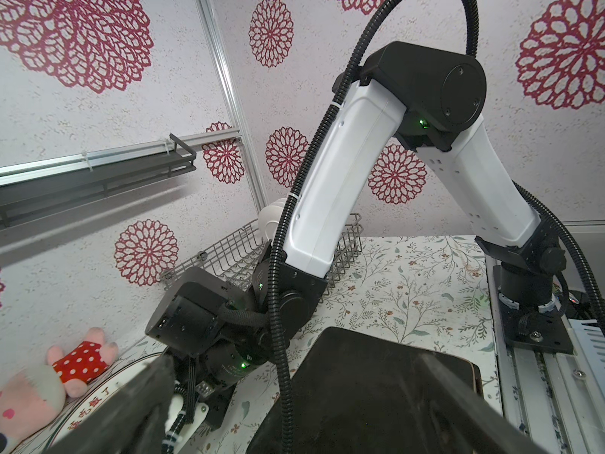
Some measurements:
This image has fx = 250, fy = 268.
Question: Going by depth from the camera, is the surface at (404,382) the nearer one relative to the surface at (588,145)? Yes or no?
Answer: Yes

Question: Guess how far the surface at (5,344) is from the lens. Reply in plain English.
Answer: The camera is 47.1cm from the surface at (5,344).

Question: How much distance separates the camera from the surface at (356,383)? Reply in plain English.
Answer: Maybe 32.4cm.

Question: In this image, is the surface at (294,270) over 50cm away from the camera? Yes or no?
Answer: No

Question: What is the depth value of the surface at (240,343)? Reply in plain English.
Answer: I'd say 25.5cm.

